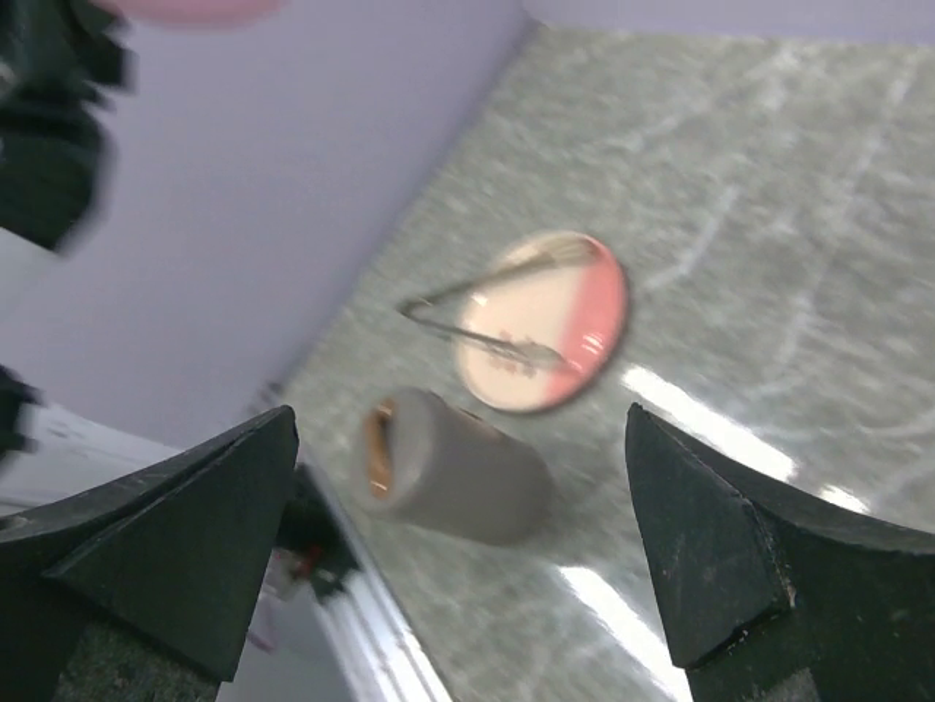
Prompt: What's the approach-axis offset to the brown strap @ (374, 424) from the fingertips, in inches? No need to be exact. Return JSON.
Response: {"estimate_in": 7}

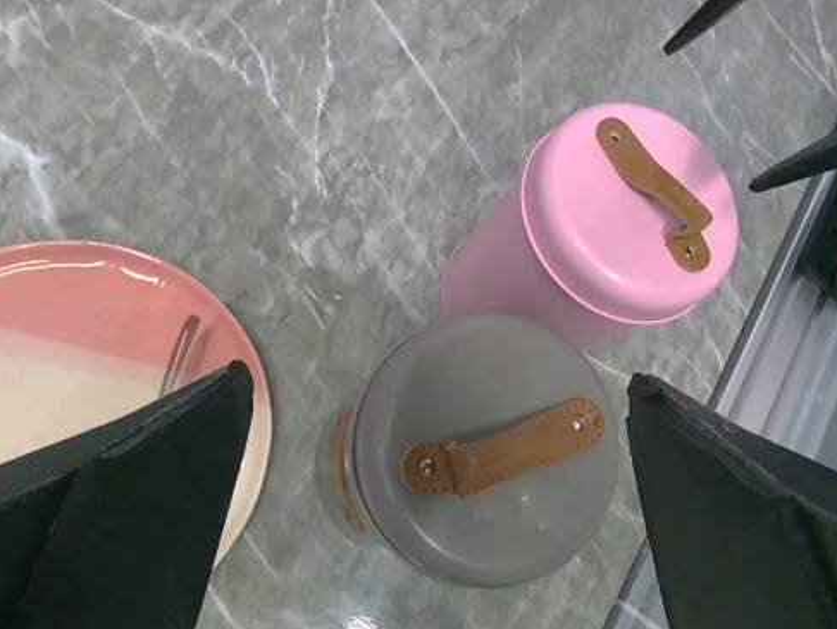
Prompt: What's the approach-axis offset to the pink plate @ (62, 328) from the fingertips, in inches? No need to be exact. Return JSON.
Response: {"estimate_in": 5}

